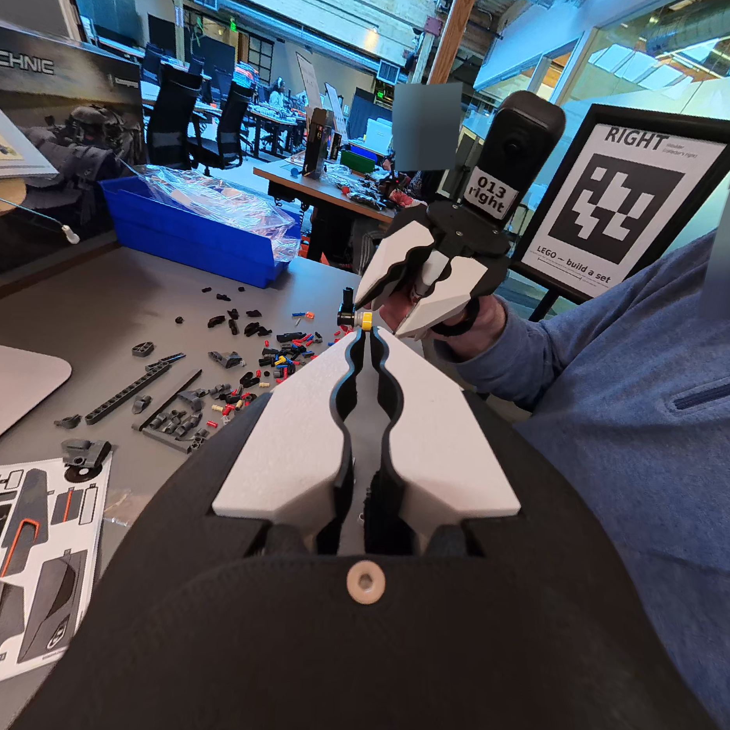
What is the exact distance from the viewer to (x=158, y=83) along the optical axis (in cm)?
465.1

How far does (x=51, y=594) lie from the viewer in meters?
0.21

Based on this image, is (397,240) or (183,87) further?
(183,87)

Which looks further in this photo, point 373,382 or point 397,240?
point 373,382

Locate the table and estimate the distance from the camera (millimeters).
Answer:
(94, 297), 445 millimeters

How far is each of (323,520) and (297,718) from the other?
0.04 meters

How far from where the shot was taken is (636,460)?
0.27m

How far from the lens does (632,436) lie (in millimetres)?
280

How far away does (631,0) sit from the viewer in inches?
101.77

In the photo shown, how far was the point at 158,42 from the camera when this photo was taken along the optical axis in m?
5.01

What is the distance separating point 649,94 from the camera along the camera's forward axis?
118.12 inches

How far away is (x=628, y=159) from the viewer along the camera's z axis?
0.54 m

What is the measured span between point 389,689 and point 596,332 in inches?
17.95

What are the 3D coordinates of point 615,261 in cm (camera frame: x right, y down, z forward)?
(47.0, -19.4, 58.4)

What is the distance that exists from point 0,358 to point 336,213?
1619 mm

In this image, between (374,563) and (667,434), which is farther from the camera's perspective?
(667,434)

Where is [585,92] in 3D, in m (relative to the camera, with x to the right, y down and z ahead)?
(2.504, -3.100, 3.534)

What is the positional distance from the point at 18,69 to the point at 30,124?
0.183ft
